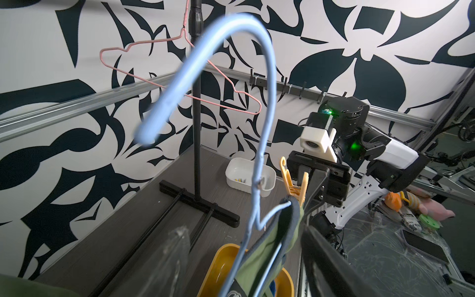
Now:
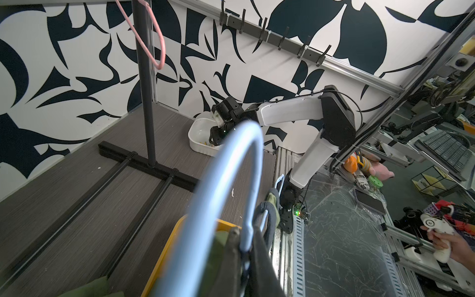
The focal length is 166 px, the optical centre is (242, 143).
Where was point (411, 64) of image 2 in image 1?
[437, 99]
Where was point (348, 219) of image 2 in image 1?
[396, 264]
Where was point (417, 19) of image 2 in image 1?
[431, 61]
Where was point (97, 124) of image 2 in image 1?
[158, 166]
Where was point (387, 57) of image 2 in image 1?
[408, 95]
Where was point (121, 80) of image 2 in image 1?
[176, 131]
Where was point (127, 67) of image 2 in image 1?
[181, 121]
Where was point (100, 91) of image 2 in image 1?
[162, 141]
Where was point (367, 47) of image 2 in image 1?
[385, 88]
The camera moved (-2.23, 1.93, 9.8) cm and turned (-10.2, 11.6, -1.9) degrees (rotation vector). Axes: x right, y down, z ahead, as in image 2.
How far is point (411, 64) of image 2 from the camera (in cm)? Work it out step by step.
In image 1: (437, 99)
Lens distortion: small, but non-square pixels can throw off triangulation
Depth by eye ≈ 55.9 cm
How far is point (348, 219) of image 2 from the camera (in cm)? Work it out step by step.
In image 1: (396, 264)
Lens distortion: small, but non-square pixels can throw off triangulation
Depth by eye ≈ 70.7 cm
